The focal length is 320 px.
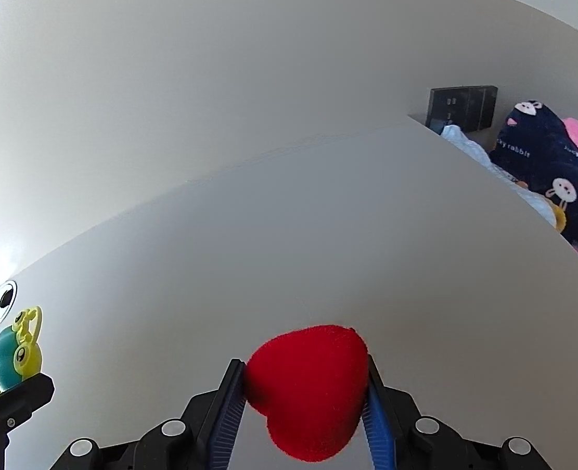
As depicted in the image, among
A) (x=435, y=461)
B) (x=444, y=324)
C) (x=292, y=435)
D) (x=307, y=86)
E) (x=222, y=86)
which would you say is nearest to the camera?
(x=435, y=461)

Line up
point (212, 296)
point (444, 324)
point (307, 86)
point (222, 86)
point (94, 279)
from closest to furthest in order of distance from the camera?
1. point (444, 324)
2. point (212, 296)
3. point (94, 279)
4. point (222, 86)
5. point (307, 86)

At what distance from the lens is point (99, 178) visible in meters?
0.293

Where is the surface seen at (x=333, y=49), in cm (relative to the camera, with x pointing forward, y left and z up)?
(31.6, -4.7, 21.3)

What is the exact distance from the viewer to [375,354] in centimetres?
19.1

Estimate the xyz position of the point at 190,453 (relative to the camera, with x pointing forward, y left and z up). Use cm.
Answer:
(6.4, 2.6, -5.3)

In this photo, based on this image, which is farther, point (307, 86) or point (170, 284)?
point (307, 86)

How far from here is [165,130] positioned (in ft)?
0.986

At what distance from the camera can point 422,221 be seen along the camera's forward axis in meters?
0.269

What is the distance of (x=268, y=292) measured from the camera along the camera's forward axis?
234 millimetres

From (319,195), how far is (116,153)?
21.2cm

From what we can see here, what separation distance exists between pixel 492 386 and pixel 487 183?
22.7 centimetres

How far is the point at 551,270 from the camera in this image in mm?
217

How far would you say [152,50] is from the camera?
0.242 m

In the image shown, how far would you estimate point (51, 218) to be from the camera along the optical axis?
0.936 ft

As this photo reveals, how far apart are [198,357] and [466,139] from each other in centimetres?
49.8

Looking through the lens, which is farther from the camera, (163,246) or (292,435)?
(163,246)

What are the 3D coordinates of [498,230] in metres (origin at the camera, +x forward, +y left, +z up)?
(0.254, -0.195, 0.012)

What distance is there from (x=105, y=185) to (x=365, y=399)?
0.323 metres

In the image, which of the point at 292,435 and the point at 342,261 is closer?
the point at 292,435

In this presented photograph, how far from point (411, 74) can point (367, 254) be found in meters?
0.288

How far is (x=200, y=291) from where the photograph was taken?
24.1 centimetres

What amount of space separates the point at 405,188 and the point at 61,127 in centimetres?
34.5
